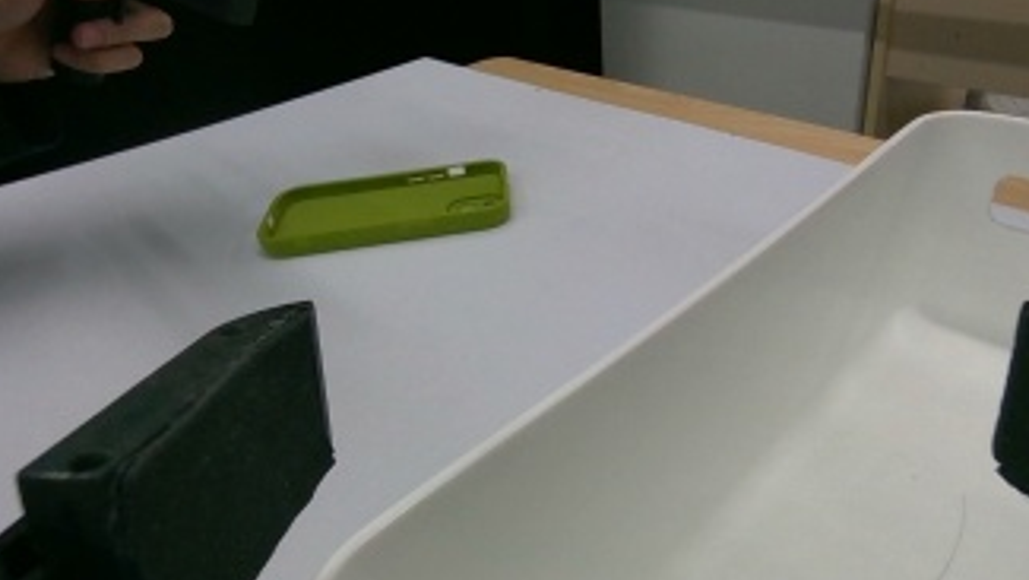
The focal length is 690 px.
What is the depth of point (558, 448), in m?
0.153
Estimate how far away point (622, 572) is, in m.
0.194
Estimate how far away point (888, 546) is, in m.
0.214
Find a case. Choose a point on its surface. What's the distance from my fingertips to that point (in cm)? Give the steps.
Where the fingertips would meet: pixel (651, 318), depth ≈ 11.2 cm
Case: pixel (387, 204), depth ≈ 44.5 cm
Forward = object depth − fingertip depth = 44.5 − 11.2 = 33.3 cm
Right of the fingertips ≈ -14.4 cm
Down from the fingertips ≈ -5.4 cm
Distance = √(forward² + right² + down²) = √(33.3² + (-14.4)² + (-5.4)²) = 36.7 cm
